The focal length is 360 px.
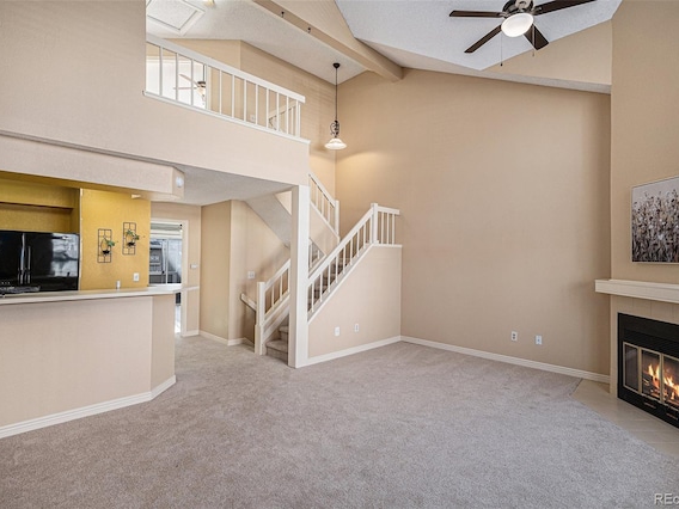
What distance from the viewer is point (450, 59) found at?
4.77 metres

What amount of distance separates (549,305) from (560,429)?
2.10 metres

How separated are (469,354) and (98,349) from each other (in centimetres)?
478

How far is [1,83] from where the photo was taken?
2.77 meters

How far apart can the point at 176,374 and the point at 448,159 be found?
5.07 metres

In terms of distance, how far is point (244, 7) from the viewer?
5292 mm

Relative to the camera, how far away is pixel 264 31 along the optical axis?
5.95 meters

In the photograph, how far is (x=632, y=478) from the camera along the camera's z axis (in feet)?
7.89

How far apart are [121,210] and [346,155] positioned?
4.28 metres

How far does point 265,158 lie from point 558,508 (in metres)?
4.14

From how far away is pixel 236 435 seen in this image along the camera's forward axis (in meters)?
3.02

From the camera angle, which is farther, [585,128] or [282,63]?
[282,63]

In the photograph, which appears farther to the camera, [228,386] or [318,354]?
[318,354]

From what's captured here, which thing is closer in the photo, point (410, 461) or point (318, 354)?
point (410, 461)

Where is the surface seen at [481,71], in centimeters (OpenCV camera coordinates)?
(188, -243, 475)

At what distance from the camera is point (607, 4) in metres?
3.64

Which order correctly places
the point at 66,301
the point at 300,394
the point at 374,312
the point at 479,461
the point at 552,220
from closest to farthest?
the point at 479,461
the point at 66,301
the point at 300,394
the point at 552,220
the point at 374,312

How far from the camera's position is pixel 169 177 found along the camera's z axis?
3.78 m

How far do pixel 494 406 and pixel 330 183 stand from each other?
216 inches

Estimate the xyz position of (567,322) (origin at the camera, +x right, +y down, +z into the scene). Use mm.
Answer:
(2964, 876, 4644)

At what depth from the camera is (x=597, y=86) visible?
4.11 meters

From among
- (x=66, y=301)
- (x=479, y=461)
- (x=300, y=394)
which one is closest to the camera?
(x=479, y=461)

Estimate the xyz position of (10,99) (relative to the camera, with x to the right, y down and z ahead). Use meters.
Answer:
(-2.48, -1.17, 2.81)
